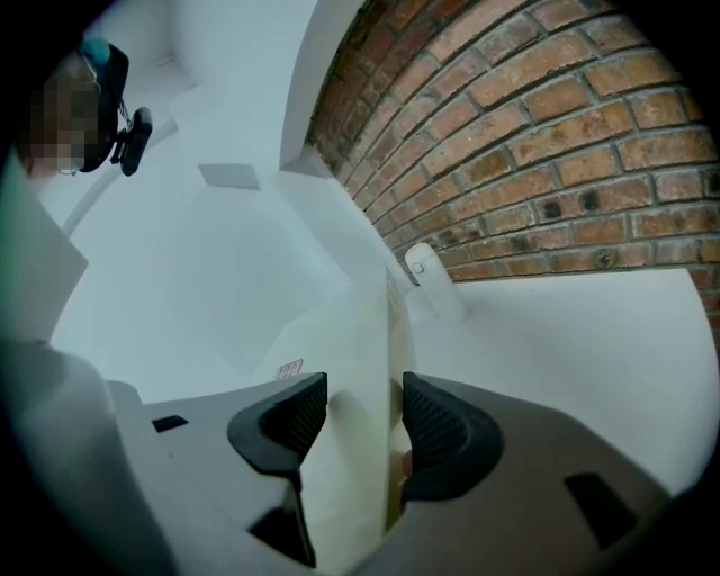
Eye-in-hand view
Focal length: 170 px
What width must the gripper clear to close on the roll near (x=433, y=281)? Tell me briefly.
About 0.067 metres across.
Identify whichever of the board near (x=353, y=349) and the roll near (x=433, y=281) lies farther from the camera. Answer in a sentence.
I think the roll.
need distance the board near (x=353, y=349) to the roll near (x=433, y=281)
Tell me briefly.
approx 0.268 metres
